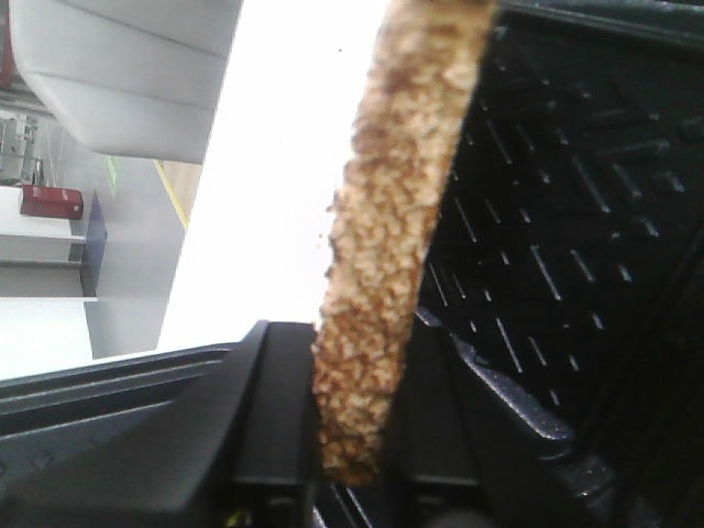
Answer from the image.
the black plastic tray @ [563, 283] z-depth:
14.7 cm
